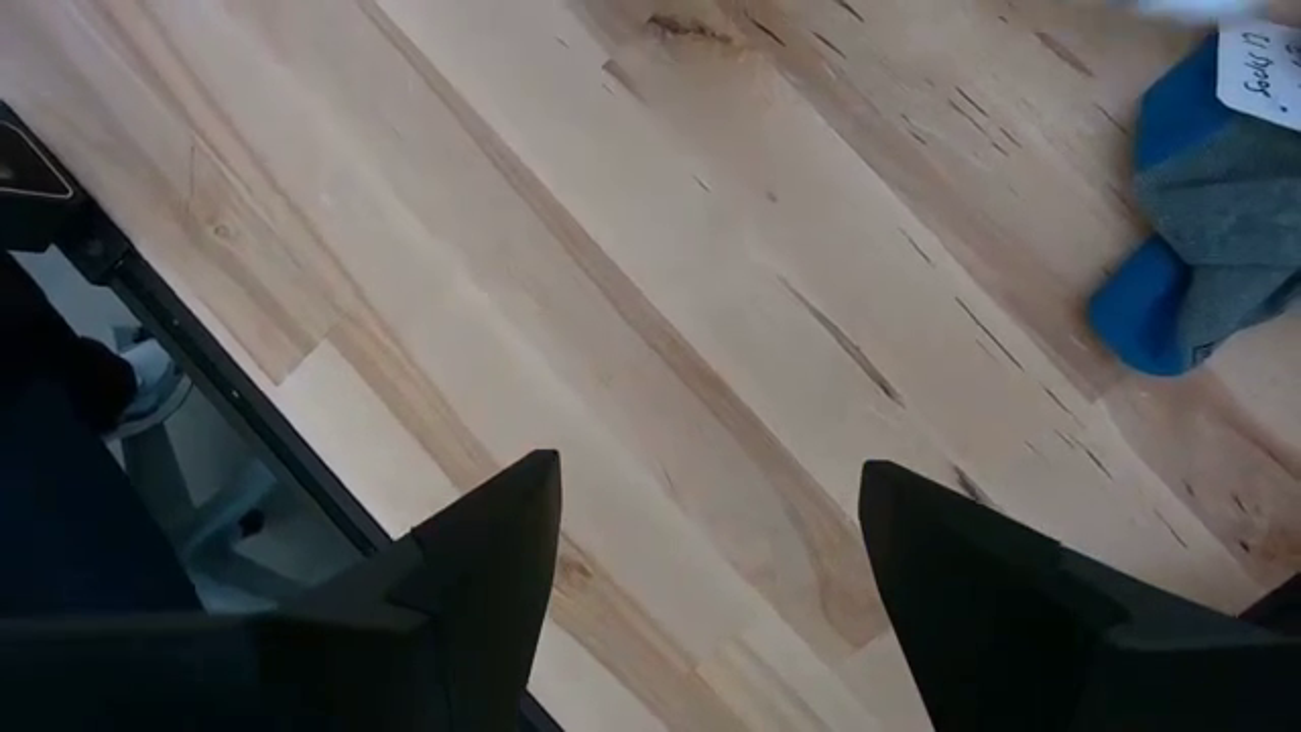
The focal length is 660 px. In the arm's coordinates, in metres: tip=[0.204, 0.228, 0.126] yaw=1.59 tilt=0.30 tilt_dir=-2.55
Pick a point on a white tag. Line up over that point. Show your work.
White tag: at (1265, 76)
Spot straight below the gripper: (742, 381)
Gap right in the picture: about 0.151 m
Gap up in the picture: about 0.096 m
Picture right, in the arm's axes = (cos(yaw), sin(yaw)) = (cos(1.59), sin(1.59)) = (-0.019, 1.000)
Picture up, in the arm's axes = (-sin(yaw), cos(yaw)) = (-1.000, -0.019)
Move = gap right * picture right + gap up * picture up = 0.151 * (-0.019, 1.000) + 0.096 * (-1.000, -0.019) = (-0.099, 0.149) m
Goal = tip + move = (0.204, 0.228) + (-0.099, 0.149) = (0.105, 0.377) m
Length of the move = sqrt((-0.099)^2 + 0.149^2) = 0.179 m
Lined up before moving (within 0.02 m)? 0.179 >= 0.02, so no
